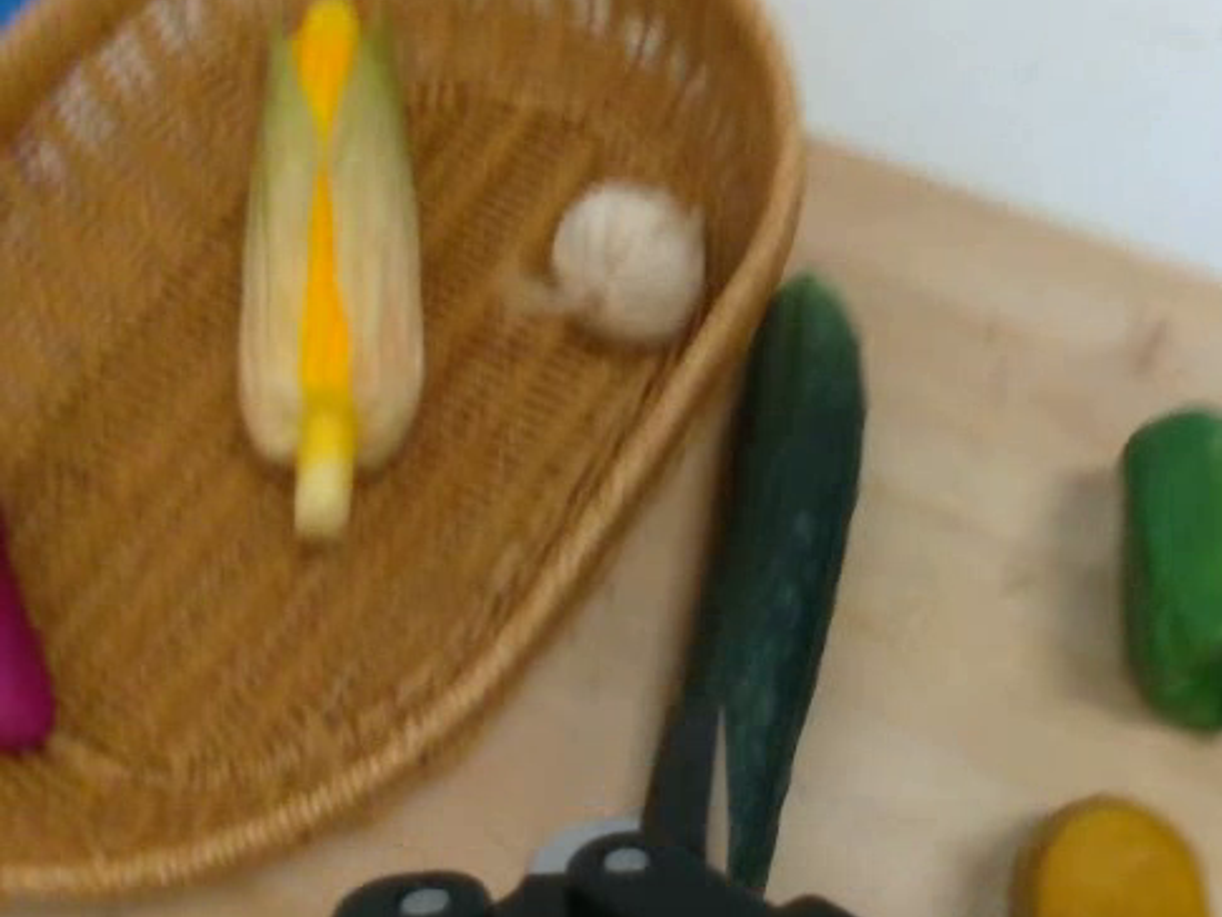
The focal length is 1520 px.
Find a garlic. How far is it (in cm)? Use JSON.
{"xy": [631, 248], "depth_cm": 46.7}
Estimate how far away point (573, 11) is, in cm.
54.7
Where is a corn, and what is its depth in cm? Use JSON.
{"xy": [333, 323], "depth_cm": 45.3}
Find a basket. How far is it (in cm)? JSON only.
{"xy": [255, 683], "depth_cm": 45.9}
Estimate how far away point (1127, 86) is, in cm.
55.9
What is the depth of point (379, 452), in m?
0.469
